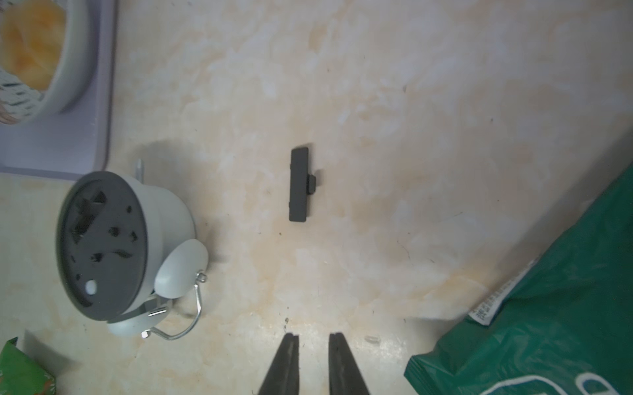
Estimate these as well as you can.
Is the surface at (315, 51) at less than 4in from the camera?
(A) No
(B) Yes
A
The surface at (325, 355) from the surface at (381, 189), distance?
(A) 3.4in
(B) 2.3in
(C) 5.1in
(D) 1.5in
C
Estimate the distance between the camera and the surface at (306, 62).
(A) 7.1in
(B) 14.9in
A
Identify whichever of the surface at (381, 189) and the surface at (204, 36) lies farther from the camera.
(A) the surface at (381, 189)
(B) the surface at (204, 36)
B
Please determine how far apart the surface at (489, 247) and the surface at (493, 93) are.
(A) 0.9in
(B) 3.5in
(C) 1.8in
B
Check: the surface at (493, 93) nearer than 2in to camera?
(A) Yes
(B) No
B
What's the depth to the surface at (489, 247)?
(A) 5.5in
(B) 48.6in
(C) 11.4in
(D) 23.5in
A
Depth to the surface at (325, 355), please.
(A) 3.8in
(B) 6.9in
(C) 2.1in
B
